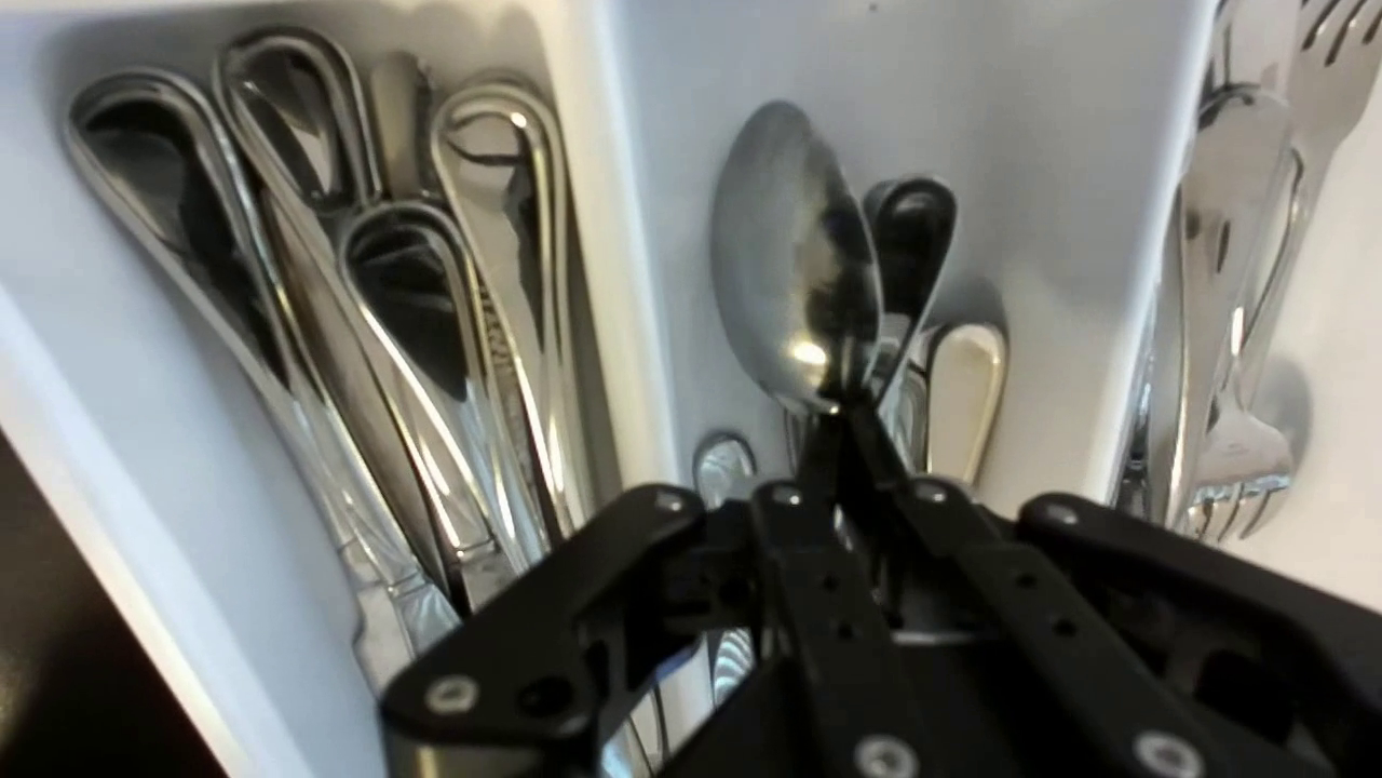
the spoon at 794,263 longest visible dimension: 6.0 centimetres
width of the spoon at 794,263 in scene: 3.2 centimetres
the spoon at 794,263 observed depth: 14.9 centimetres
